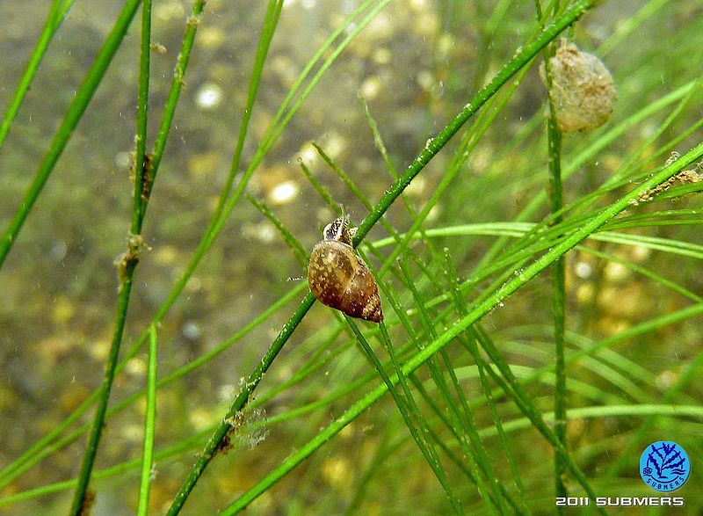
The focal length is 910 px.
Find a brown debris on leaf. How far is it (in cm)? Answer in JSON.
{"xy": [579, 89], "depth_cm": 10.6}
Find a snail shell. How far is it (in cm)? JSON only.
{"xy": [343, 274], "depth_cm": 8.4}
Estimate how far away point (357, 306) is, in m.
0.09
